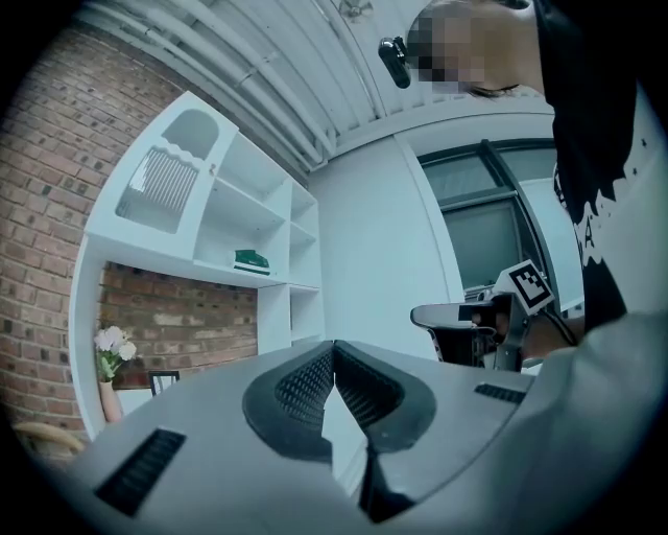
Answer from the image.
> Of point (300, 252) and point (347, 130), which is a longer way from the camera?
Point (347, 130).
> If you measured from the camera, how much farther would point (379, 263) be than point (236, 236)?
Approximately 0.35 m.
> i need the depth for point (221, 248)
Approximately 0.66 m.
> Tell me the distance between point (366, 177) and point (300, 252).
Approximately 0.93 m.
